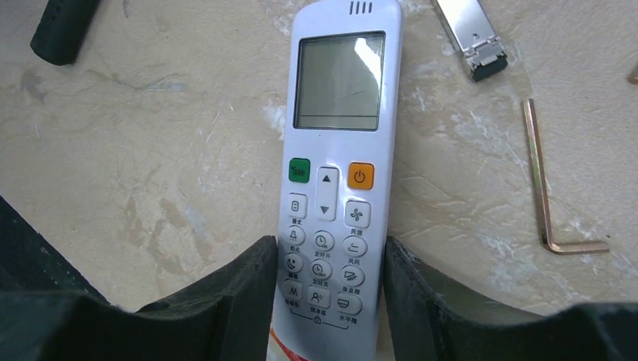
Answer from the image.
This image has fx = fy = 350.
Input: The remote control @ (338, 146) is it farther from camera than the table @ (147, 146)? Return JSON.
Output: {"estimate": false}
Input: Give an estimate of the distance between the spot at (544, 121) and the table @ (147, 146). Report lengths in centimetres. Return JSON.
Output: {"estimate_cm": 18.6}
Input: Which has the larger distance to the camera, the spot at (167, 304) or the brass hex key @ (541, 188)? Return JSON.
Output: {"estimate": "brass hex key @ (541, 188)"}
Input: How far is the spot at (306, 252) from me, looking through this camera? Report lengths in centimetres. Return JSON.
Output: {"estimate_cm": 13.7}
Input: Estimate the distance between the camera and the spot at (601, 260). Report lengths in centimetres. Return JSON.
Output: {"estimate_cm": 12.7}
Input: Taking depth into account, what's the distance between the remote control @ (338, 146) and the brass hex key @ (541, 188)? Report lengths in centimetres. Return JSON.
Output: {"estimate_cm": 7.9}
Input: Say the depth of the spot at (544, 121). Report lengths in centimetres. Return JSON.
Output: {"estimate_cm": 13.2}
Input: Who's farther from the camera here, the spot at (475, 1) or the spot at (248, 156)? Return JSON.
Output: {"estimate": "spot at (248, 156)"}
